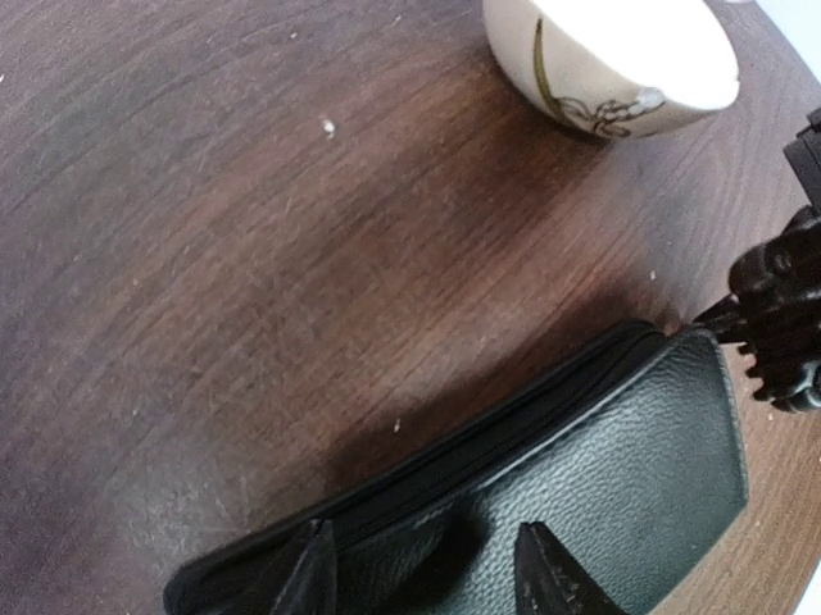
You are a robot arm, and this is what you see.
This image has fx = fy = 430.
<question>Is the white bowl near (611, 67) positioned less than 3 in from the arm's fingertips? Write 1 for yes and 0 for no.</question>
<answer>0</answer>
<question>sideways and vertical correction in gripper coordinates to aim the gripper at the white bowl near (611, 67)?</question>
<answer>2.3 in to the right and 4.5 in up</answer>
